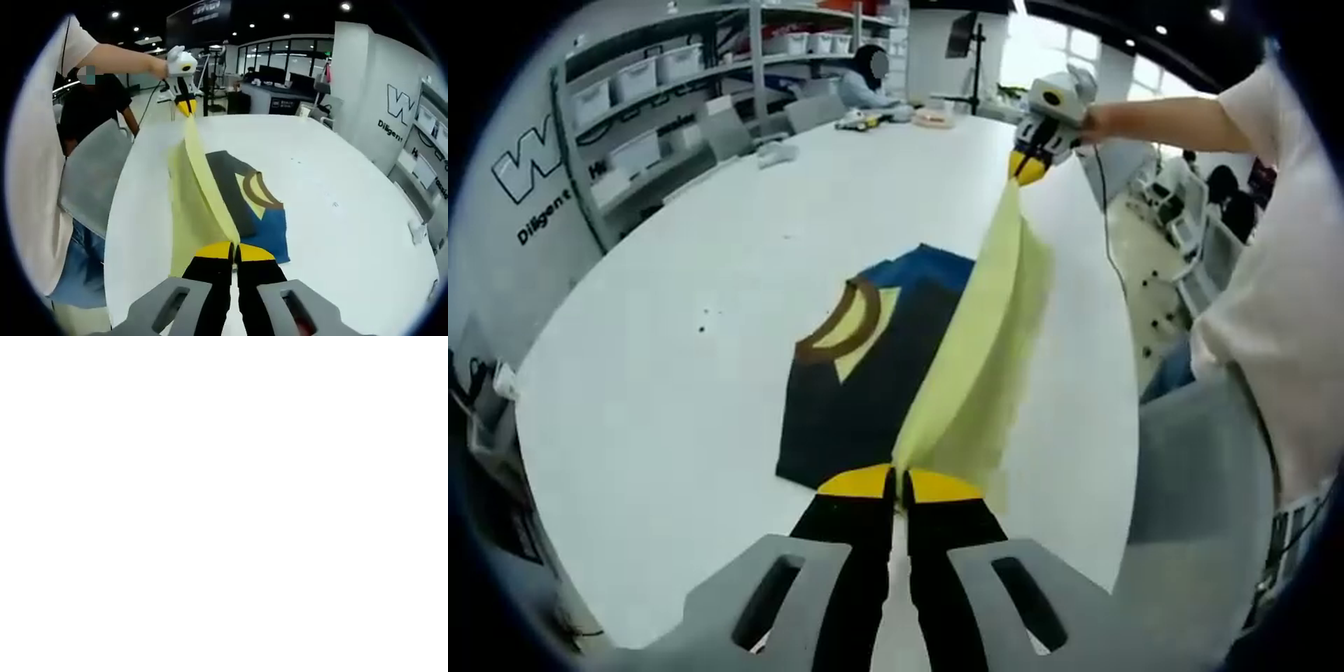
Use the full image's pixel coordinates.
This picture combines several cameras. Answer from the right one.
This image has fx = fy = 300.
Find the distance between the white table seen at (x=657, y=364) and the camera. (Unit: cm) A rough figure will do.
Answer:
30
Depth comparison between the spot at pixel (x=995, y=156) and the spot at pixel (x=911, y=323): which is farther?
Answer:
spot at pixel (x=995, y=156)
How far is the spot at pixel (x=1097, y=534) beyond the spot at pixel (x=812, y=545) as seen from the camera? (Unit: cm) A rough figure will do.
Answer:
15
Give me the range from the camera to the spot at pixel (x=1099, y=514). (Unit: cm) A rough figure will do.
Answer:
22
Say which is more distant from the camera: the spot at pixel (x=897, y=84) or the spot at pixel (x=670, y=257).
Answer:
spot at pixel (x=897, y=84)
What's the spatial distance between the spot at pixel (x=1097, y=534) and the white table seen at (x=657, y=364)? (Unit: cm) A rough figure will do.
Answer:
57
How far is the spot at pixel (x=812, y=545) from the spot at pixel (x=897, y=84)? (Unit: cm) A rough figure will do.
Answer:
520
